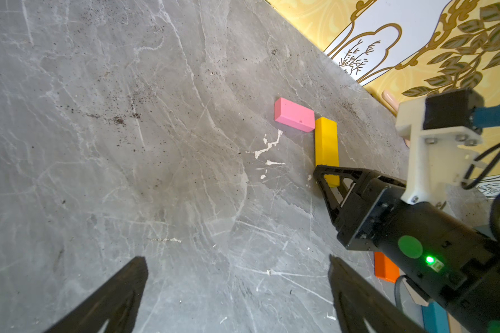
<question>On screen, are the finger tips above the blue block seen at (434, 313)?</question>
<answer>Yes</answer>
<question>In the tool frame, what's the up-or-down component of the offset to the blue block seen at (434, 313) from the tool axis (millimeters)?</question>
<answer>Down: 202 millimetres</answer>
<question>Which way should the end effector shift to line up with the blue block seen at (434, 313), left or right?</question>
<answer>Right</answer>
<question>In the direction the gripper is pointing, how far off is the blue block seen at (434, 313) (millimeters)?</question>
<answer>About 78 millimetres</answer>
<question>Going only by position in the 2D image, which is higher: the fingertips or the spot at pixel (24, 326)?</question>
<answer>The fingertips</answer>
